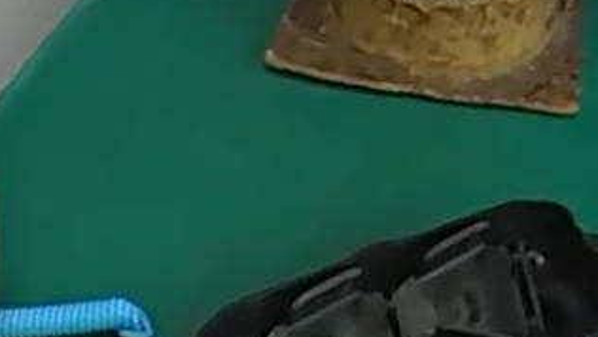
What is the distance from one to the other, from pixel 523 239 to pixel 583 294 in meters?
0.02

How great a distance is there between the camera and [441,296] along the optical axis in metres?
0.35

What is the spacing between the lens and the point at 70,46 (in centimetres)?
50.3

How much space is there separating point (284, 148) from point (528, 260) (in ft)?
0.45

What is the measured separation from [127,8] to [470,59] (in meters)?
0.15

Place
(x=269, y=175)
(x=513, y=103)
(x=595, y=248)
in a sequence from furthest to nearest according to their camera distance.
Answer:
(x=269, y=175) → (x=513, y=103) → (x=595, y=248)

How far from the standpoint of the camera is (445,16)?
0.42m

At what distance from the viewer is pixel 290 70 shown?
441 millimetres

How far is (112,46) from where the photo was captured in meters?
0.49

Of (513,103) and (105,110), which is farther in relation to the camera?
(105,110)

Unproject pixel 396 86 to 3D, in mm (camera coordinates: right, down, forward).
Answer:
(34, -29, 434)

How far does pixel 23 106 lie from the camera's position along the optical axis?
50.4 centimetres

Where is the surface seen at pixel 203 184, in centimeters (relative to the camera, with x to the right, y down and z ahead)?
(-3.7, 0.6, 48.9)

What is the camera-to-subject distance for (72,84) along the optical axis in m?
0.50

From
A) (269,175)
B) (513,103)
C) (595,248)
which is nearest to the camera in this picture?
(595,248)

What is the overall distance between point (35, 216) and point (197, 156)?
0.262ft

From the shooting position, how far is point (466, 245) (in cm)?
34.4

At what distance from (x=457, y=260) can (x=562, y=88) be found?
0.365 feet

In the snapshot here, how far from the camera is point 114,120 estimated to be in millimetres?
495

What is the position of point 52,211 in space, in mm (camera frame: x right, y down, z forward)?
(-102, 18, 515)

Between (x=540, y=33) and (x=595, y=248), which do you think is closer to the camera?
(x=595, y=248)

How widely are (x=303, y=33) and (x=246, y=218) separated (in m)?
0.08

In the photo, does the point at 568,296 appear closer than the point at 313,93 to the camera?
Yes
